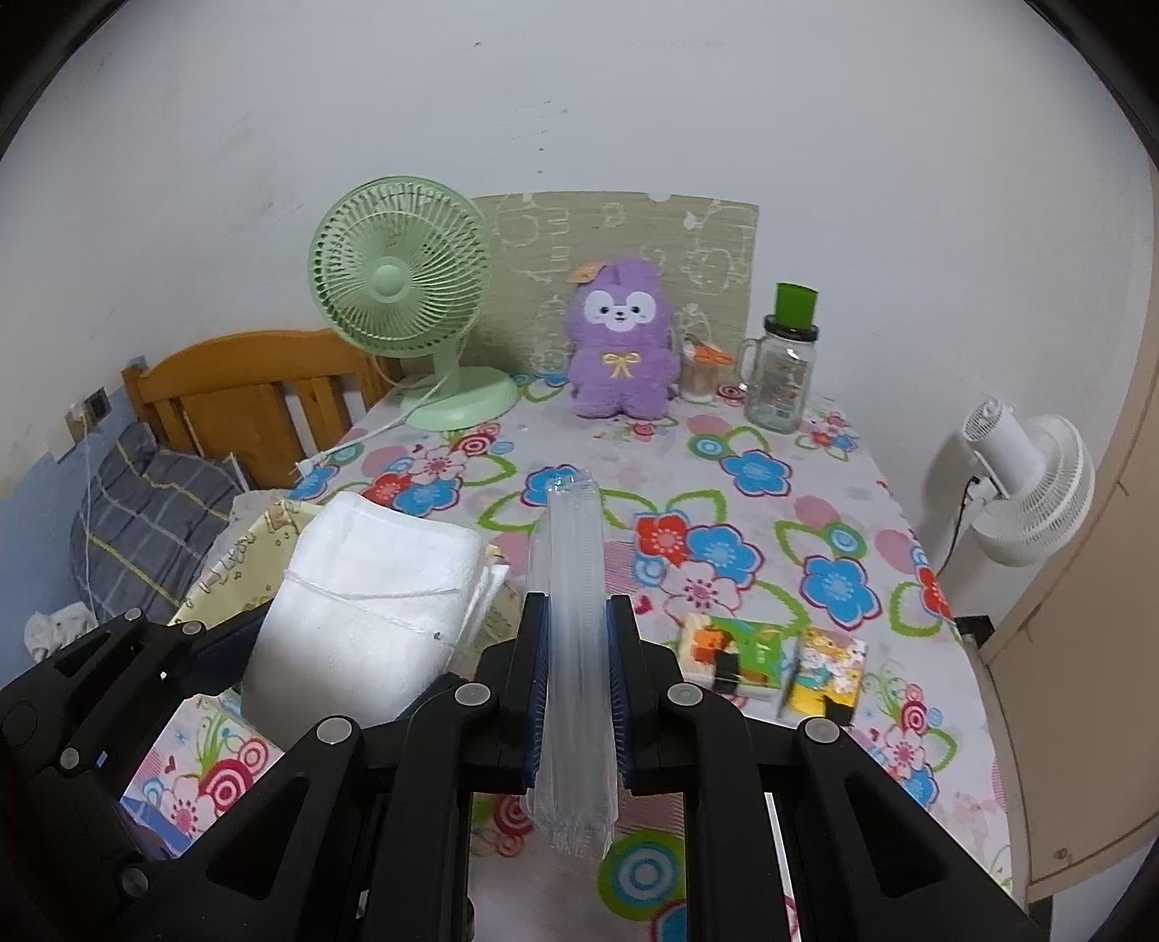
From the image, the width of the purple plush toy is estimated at 0.133 m.
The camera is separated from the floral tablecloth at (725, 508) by 0.423 m.
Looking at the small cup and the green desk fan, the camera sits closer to the green desk fan.
